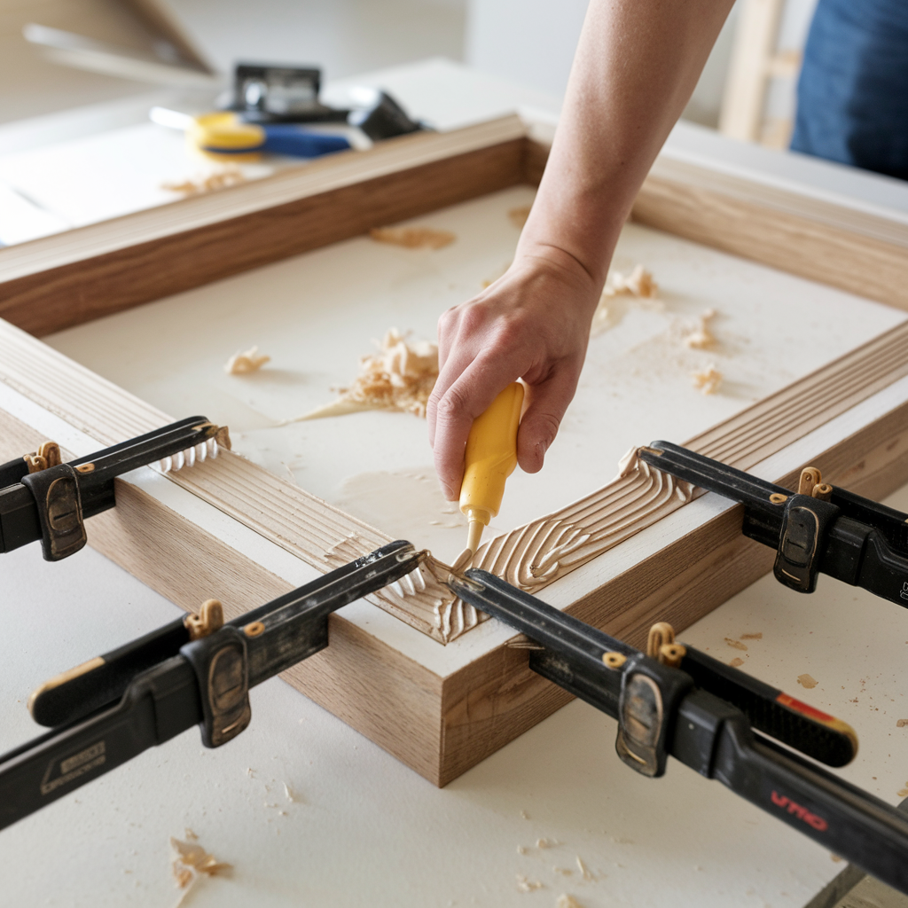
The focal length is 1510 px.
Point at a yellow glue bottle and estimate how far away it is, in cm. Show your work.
Position in the image: (489, 461)
Opposite edges: (467, 546), (512, 383)
Span in the image = sqrt((512 - 467)^2 + (546 - 383)^2) = 169 px
Real span ≈ 9.7 cm
Depth = focal length * real span / span in the image = 1510 * 9.7 / 169 = 86.7 cm
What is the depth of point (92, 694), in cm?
73.7
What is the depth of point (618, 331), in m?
1.19
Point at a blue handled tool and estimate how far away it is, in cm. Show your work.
Position in the image: (249, 136)
Opposite edges: (152, 120), (348, 147)
Span in the image = sqrt((348 - 152)^2 + (147 - 120)^2) = 198 px
Real span ≈ 19.5 cm
Depth = focal length * real span / span in the image = 1510 * 19.5 / 198 = 148.7 cm
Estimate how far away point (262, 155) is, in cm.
151.0
